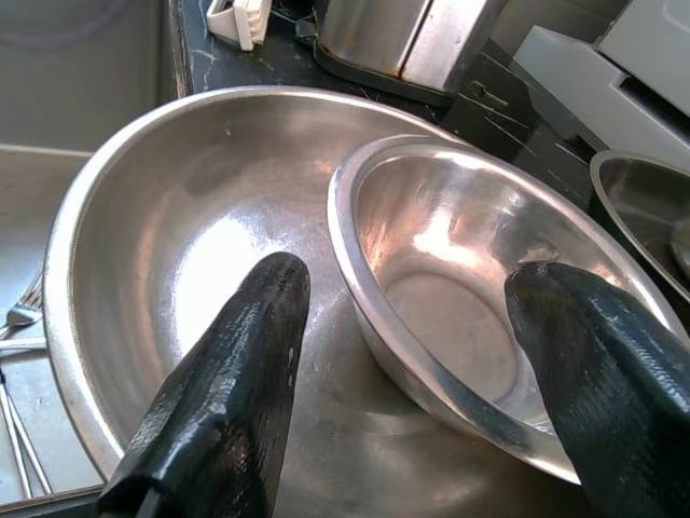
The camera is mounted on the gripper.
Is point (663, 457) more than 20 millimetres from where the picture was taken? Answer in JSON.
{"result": true}
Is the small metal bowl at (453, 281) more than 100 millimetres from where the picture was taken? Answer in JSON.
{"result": true}
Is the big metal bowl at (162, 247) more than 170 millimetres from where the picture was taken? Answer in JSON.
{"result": false}
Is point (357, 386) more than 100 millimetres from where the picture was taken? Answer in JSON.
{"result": true}
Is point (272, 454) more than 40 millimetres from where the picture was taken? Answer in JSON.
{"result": true}
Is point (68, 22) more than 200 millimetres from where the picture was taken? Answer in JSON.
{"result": true}
